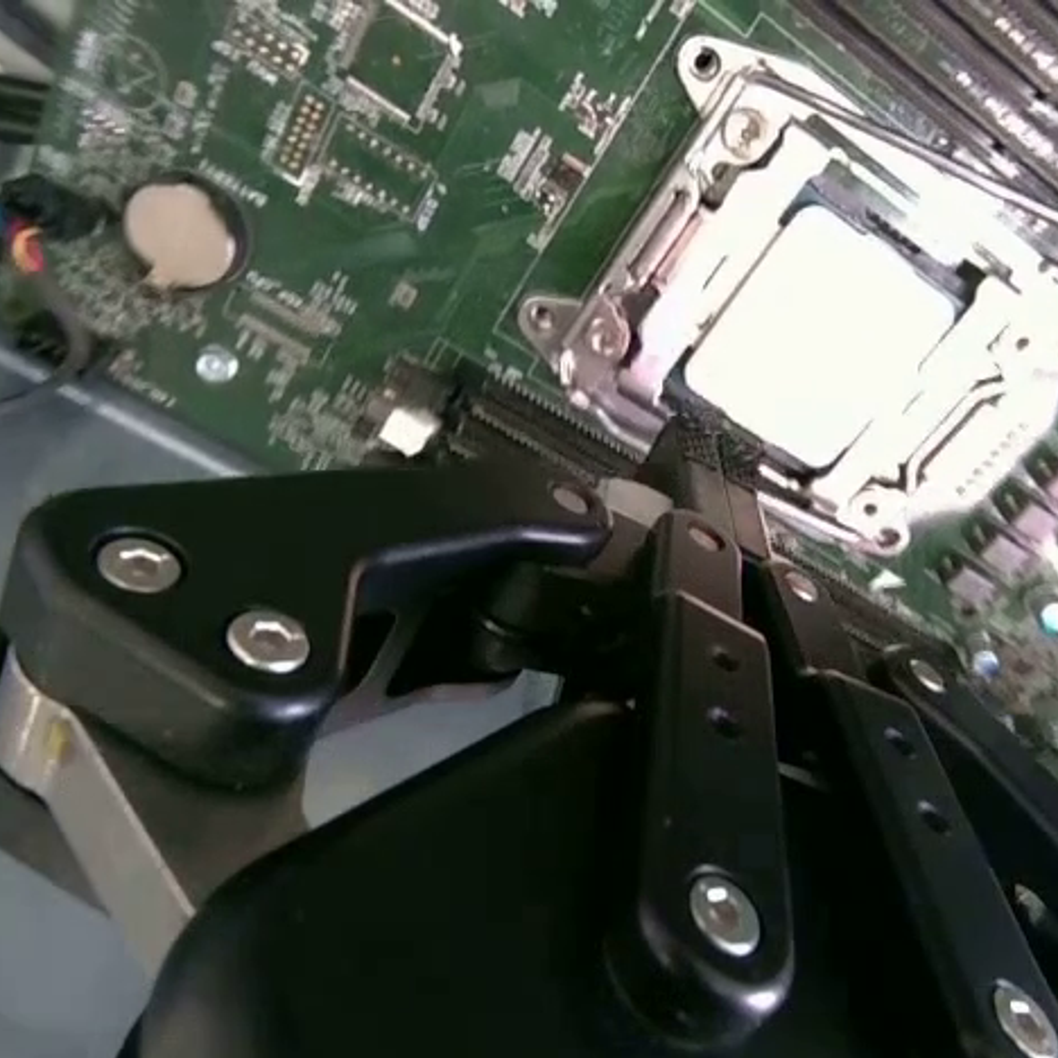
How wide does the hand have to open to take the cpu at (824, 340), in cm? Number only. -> 4
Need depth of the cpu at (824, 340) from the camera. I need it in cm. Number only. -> 18
